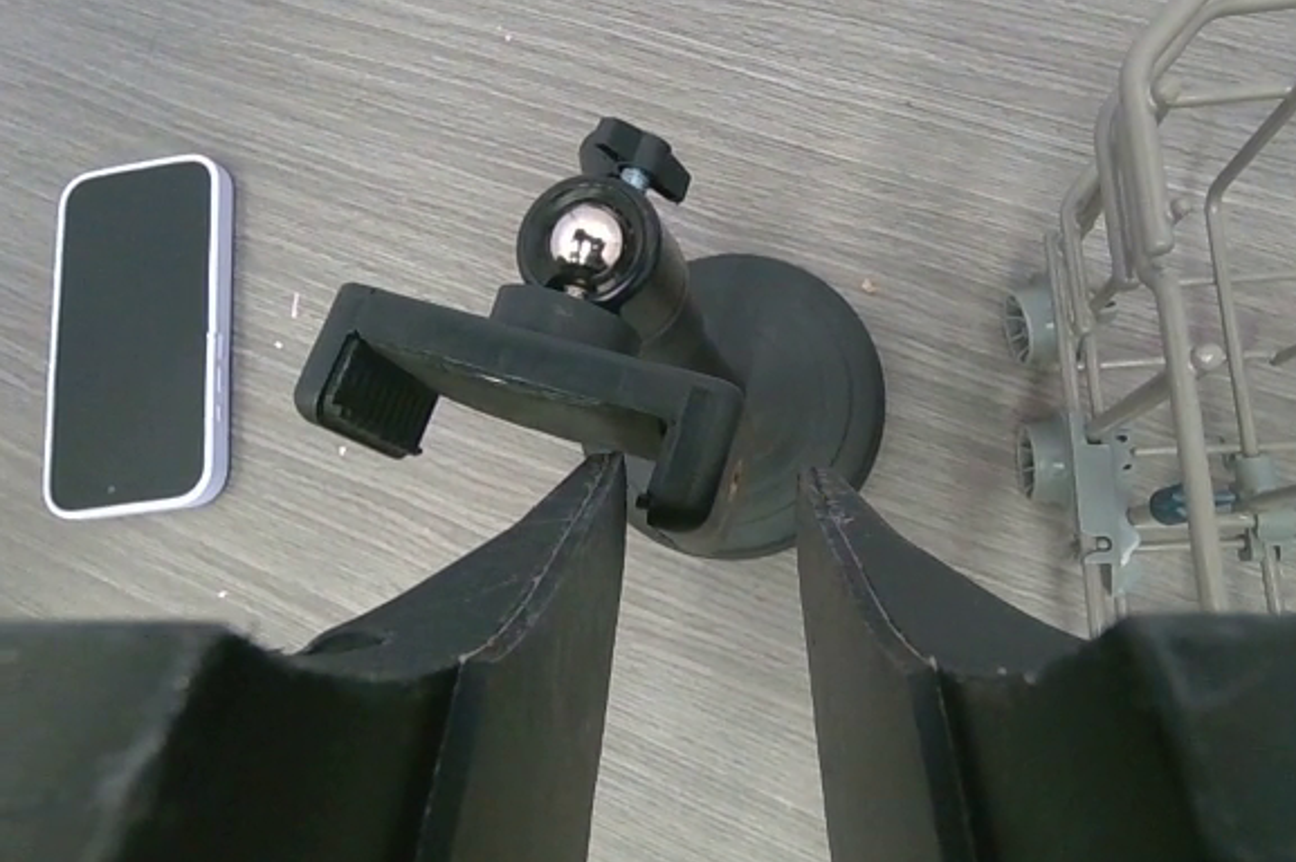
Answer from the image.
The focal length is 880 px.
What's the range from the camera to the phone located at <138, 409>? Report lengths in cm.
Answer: 35.2 cm
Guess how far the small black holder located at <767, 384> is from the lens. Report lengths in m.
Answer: 0.313 m
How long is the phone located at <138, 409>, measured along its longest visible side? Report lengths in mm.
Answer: 151 mm
